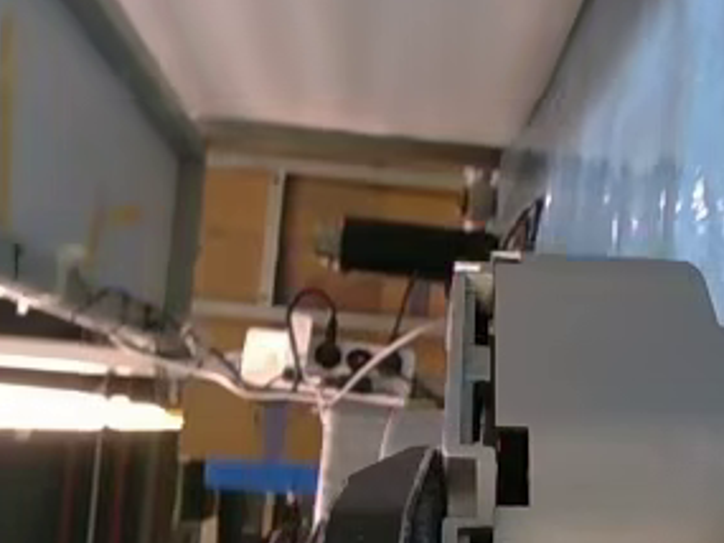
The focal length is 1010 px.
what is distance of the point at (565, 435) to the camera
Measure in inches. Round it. 3 inches, roughly.
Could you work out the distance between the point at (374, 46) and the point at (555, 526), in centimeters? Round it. Best guess: 95 centimeters.
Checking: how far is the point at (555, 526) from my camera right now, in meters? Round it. Estimated at 0.08 meters.
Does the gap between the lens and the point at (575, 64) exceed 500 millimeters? Yes
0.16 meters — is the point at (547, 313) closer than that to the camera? Yes
